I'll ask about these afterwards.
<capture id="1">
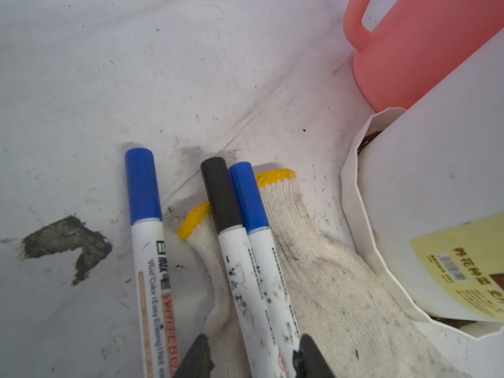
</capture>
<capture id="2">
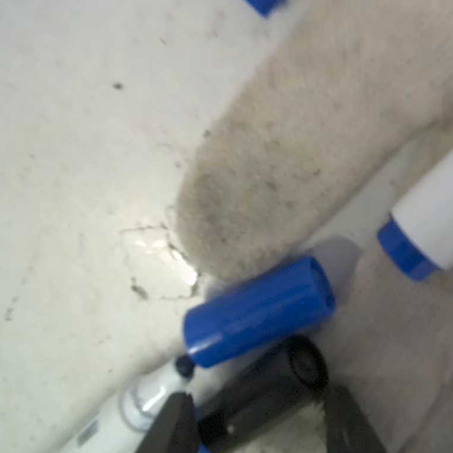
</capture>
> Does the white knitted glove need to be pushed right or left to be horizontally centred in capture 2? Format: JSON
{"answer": "left"}
